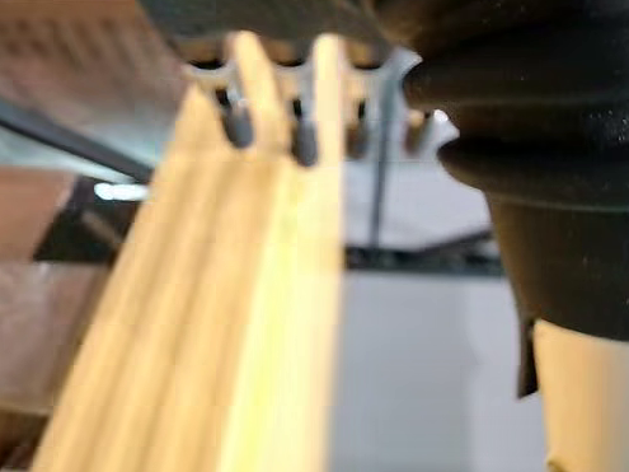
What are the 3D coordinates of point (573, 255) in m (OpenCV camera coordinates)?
(0.041, 0.003, 0.061)

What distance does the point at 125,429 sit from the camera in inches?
4.37

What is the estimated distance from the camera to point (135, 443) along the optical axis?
109 mm

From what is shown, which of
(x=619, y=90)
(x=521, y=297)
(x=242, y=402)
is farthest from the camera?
(x=242, y=402)

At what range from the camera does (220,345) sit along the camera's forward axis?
11.9 centimetres

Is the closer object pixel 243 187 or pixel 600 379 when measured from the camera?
pixel 600 379

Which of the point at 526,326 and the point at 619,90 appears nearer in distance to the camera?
the point at 619,90

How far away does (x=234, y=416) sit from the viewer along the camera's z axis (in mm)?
110

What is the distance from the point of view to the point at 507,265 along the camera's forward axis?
0.244 feet

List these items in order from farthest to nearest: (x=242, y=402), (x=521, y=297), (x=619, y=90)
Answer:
(x=242, y=402), (x=521, y=297), (x=619, y=90)

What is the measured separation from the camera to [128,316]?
12.7cm

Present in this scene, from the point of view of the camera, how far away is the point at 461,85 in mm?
60

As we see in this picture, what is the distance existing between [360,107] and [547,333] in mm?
97

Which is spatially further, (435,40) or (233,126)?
(233,126)

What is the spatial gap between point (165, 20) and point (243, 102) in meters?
0.045

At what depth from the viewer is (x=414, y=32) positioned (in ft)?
0.212

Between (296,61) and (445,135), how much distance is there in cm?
5.6

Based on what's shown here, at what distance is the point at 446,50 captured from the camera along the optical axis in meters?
0.063

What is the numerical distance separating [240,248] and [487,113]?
0.094m

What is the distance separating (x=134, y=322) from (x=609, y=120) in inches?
5.14

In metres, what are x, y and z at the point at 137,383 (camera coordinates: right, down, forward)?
(-0.053, 0.044, 0.116)

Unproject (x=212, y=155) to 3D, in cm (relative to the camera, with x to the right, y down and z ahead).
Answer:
(-4.2, -3.4, 15.9)

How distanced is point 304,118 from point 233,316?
0.073 metres
